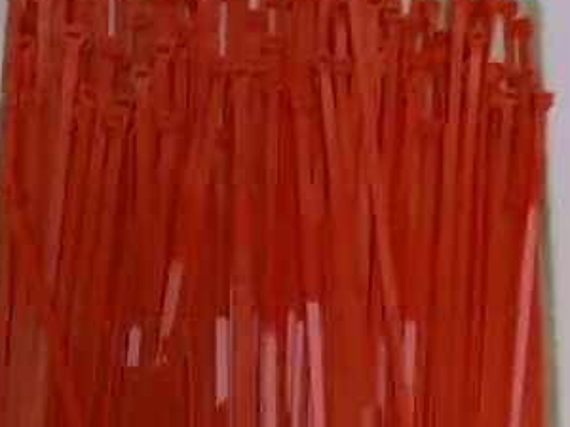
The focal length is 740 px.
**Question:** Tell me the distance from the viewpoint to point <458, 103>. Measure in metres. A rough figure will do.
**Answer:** About 0.37 metres.

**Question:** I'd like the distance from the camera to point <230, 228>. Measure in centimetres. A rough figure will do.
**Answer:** I'd say 35 centimetres.

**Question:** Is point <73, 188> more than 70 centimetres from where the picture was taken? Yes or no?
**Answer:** No

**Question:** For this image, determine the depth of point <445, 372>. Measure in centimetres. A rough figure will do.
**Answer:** I'd say 35 centimetres.

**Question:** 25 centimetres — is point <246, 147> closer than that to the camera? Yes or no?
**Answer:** No

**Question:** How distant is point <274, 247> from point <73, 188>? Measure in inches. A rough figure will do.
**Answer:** It comes to 4 inches.

